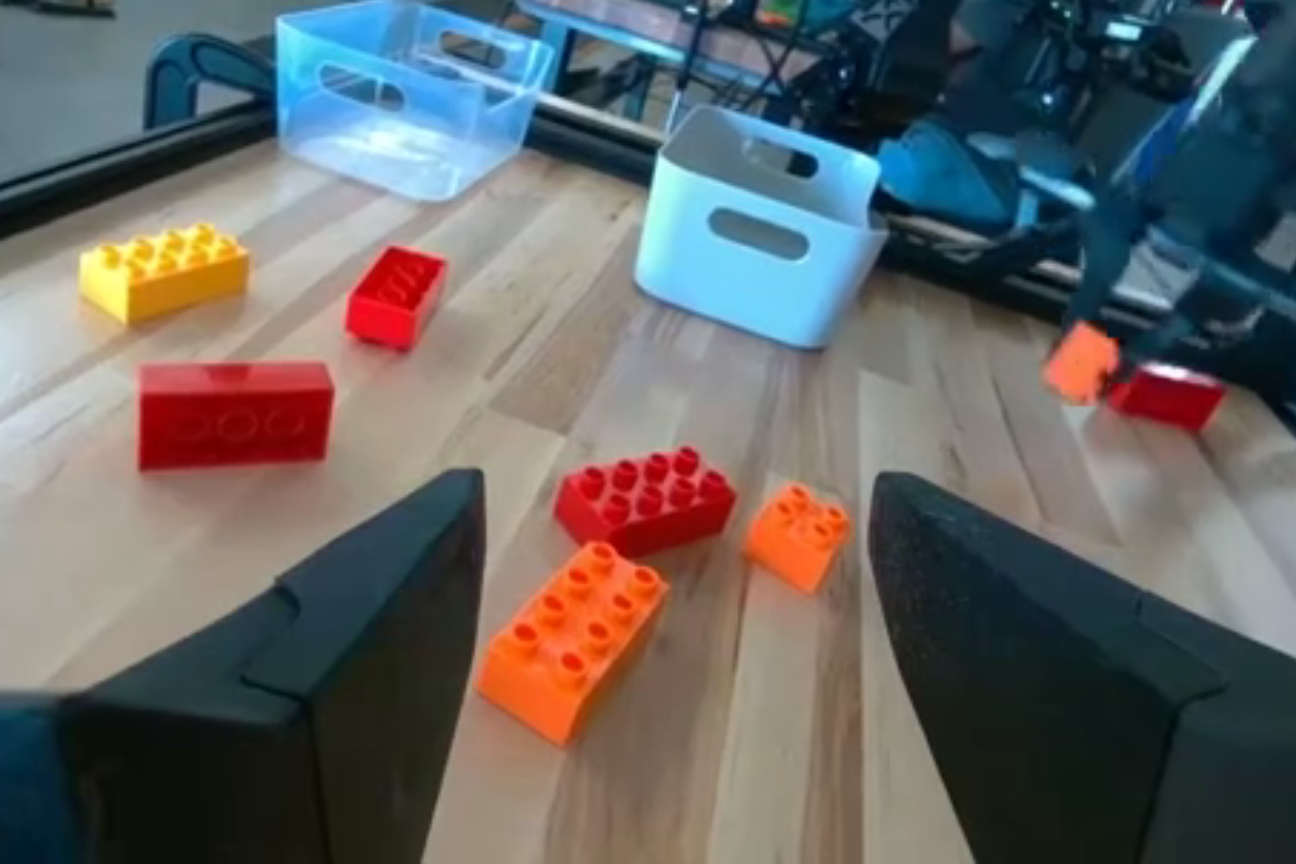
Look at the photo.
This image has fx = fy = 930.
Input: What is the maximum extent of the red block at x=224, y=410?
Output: 0.063 m
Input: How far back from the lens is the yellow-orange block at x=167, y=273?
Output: 0.395 m
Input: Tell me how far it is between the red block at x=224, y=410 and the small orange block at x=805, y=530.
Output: 0.216 m
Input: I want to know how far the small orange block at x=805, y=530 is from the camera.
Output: 0.354 m
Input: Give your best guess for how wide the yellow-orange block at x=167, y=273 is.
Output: 0.033 m
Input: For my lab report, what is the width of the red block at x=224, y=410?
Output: 0.035 m
